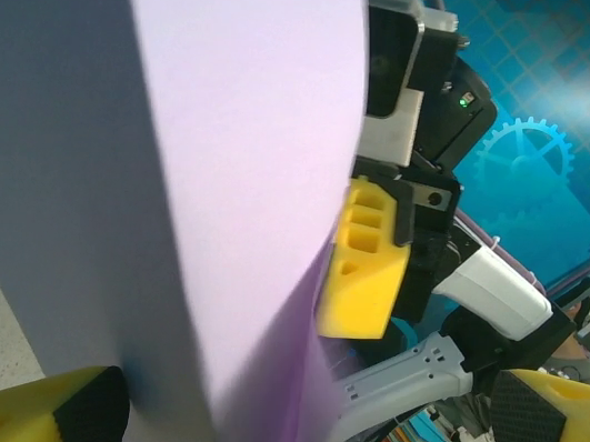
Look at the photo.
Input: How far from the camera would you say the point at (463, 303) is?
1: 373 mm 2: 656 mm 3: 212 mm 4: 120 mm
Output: 1
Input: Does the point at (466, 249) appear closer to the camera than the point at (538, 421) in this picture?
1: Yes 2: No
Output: 2
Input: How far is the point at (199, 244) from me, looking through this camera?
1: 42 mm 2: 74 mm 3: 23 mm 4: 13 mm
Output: 2
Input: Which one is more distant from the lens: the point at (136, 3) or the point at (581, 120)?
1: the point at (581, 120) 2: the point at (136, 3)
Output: 1
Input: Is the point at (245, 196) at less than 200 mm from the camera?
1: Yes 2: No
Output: 1
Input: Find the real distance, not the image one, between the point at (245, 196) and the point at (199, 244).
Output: 14 mm
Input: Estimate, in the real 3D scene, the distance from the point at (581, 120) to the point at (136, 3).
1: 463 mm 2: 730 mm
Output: 2
